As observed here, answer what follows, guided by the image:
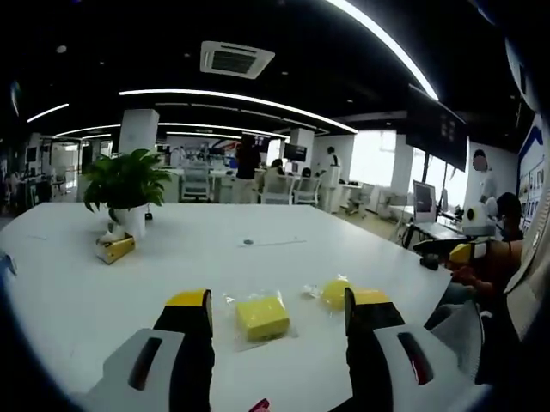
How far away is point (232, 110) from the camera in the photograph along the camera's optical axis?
16.593 feet

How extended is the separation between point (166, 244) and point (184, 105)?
17.987 feet

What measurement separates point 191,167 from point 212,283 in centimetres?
314.7

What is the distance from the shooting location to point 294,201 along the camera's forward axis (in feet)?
11.423

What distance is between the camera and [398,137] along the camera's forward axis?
4.235 meters

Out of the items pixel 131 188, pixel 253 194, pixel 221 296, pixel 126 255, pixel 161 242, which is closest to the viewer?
pixel 221 296

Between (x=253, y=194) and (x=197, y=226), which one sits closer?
(x=197, y=226)

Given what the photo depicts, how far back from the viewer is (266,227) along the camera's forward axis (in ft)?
2.810

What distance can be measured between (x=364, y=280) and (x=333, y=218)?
2.316 ft

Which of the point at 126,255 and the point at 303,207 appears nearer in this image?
the point at 126,255

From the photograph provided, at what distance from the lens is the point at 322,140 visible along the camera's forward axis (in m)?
6.832

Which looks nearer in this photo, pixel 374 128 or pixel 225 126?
pixel 374 128

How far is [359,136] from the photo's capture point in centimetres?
543.6

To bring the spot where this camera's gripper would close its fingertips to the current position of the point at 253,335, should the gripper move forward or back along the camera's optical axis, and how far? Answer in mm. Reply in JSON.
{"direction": "forward", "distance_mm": 134}

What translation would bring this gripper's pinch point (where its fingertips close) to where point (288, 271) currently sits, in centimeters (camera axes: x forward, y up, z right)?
(39.2, -14.4, 3.1)

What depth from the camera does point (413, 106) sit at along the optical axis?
24.94 inches

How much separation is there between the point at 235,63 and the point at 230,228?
249.1 cm

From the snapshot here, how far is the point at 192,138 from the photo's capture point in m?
5.646

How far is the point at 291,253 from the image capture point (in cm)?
63.5

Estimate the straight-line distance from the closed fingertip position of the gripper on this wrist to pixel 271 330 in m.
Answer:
0.230

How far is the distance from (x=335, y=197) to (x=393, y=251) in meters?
3.808

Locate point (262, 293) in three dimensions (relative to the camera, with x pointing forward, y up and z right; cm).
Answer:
(40.6, -21.2, -3.9)

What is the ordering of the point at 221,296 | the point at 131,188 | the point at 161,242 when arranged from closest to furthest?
the point at 221,296
the point at 131,188
the point at 161,242

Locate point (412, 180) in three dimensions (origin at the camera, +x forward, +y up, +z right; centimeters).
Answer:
(394.2, 69.0, 362.3)

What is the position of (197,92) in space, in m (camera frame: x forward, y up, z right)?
(3.177, 2.533, -1.810)

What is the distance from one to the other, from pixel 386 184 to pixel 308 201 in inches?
110.22

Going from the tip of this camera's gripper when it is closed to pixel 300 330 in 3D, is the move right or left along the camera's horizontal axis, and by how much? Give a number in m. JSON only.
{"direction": "right", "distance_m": 0.046}
